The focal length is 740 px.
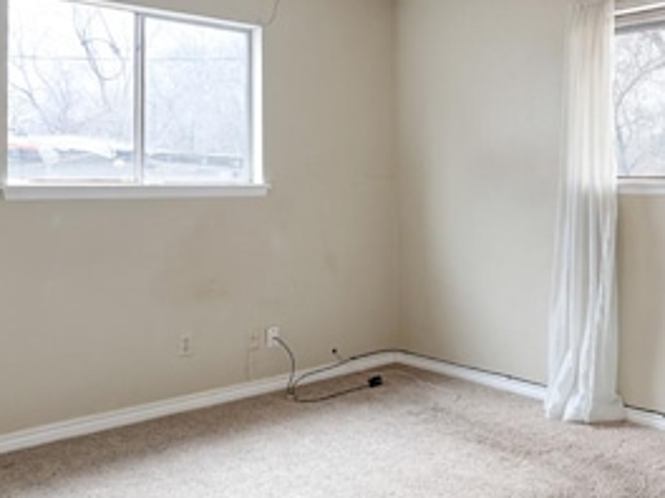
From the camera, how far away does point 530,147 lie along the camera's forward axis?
3910mm

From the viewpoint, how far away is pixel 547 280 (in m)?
3.89

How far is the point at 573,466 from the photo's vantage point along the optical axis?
3.02 meters

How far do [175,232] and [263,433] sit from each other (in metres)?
1.13

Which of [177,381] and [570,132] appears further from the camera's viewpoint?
[177,381]

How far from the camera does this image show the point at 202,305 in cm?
423

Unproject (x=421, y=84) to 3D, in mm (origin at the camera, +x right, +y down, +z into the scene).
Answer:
(569, -1044, 4584)

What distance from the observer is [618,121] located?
3.45 metres

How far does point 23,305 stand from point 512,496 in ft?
7.59

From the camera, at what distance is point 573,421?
3.53 metres

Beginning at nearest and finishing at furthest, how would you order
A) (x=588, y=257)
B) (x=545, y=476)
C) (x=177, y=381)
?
(x=545, y=476) < (x=588, y=257) < (x=177, y=381)

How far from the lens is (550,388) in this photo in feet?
12.1

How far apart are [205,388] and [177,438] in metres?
0.53

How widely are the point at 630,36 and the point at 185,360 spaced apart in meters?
2.82

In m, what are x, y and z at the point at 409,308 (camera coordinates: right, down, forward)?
(0.52, 0.38, 4.88)

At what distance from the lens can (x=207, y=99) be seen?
14.0ft

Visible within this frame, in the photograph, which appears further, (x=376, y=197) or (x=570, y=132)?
(x=376, y=197)

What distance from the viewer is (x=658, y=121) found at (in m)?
3.26

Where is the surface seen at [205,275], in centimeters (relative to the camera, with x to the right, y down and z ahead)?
(-62, 12, 422)

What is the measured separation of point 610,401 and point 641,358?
259mm

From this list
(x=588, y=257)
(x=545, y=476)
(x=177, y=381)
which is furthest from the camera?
(x=177, y=381)

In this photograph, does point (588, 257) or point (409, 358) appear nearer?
point (588, 257)

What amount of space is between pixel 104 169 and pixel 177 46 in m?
0.76
